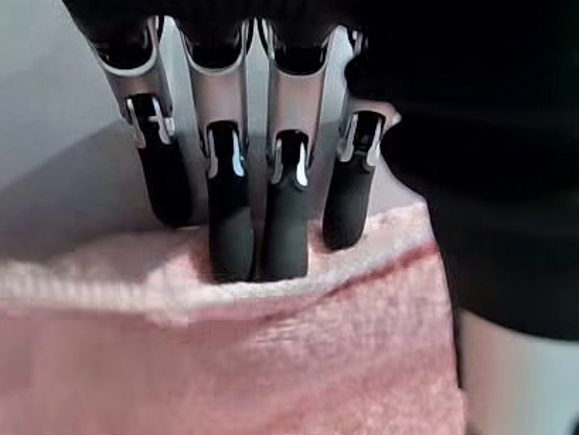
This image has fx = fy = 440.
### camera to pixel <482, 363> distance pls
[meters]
0.079 m.

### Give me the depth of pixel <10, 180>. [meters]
0.183 m.

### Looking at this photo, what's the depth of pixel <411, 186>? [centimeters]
7.3 cm.

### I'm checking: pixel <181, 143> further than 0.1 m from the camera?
Yes.

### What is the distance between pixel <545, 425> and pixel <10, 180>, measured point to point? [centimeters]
20.0 cm.

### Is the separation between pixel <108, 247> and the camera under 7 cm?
No.

